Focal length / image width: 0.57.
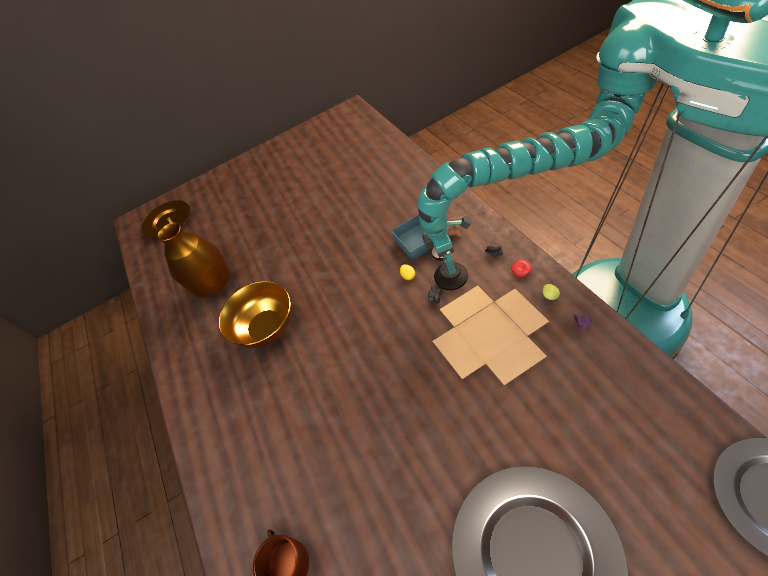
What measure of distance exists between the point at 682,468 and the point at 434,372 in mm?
624

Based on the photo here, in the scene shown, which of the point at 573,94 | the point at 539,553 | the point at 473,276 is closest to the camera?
the point at 539,553

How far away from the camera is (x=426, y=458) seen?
1.16 meters

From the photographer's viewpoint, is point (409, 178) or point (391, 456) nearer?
point (391, 456)

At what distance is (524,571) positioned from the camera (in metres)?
0.98

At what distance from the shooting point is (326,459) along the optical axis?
1.21m

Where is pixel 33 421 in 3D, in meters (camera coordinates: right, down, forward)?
(-1.871, 0.712, 2.403)

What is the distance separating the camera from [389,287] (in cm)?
150.2

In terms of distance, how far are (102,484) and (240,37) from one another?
7.649ft

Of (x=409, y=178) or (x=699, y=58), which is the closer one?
(x=699, y=58)

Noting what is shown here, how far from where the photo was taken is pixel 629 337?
1.24 metres

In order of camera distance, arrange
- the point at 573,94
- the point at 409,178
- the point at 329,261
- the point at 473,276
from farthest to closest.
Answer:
the point at 573,94 > the point at 409,178 > the point at 329,261 > the point at 473,276

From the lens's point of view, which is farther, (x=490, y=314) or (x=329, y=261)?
(x=329, y=261)

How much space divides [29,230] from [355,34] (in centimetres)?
209.4

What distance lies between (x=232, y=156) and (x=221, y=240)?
1121 millimetres

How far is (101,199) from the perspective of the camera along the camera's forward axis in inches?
98.10

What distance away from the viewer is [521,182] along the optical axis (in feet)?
9.20

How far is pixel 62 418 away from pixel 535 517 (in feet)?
8.34

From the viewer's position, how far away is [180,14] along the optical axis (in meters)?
2.13

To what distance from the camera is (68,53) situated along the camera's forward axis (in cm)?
201.3

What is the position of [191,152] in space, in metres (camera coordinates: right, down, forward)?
(-1.100, -0.774, 2.573)

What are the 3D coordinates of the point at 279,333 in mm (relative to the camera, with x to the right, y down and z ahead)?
(-326, 142, 1406)

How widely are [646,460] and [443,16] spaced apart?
274.9 cm
